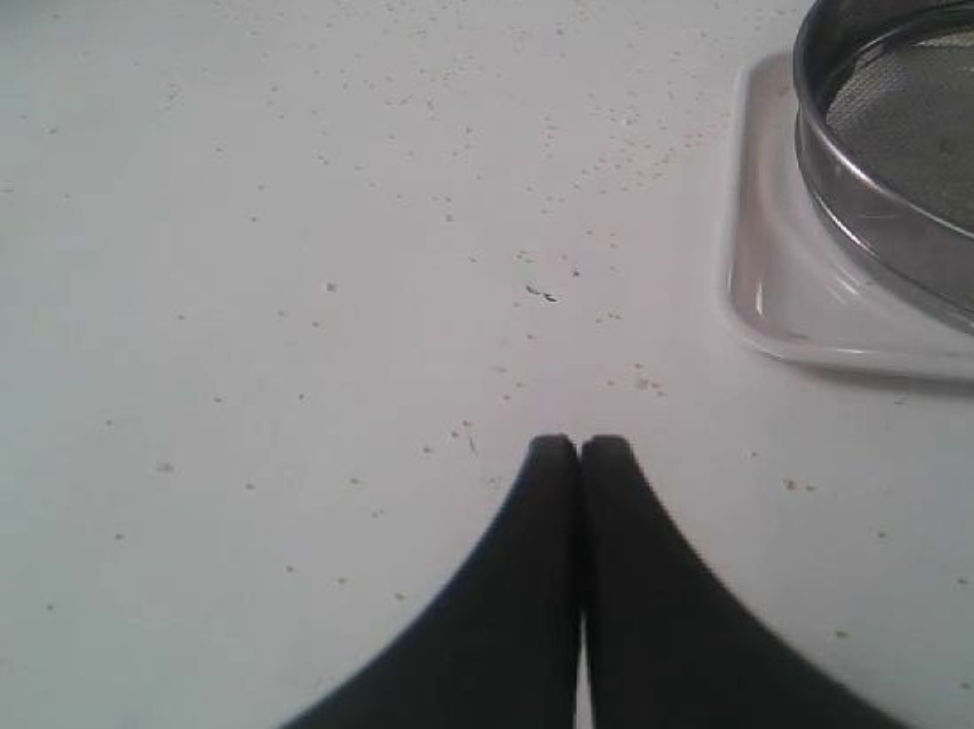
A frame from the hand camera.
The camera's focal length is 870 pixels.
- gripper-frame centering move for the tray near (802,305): Right 8.3 centimetres, down 5.1 centimetres
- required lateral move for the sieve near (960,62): Right
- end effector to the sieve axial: 30.5 centimetres
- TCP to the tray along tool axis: 18.8 centimetres
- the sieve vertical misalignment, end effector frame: Up 1.9 centimetres
